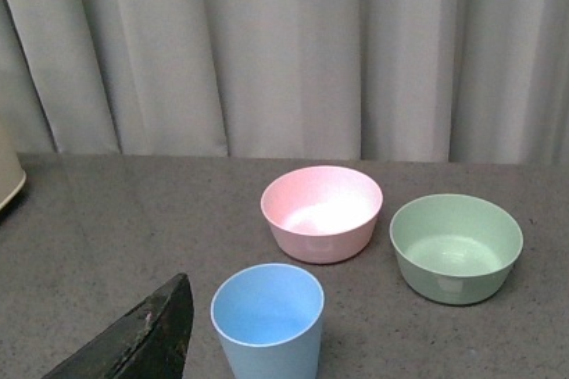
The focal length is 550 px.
Question: In the wrist camera's frame, what's the left/right, up/down and forward/back translation from the pink bowl seen at (321,210) to the cup seen at (268,307)?
Answer: 2.6 centimetres to the left, then 5.8 centimetres down, then 18.3 centimetres back

Question: width of the pink bowl seen at (321,210) less than 18 centimetres? True or false?
Answer: true

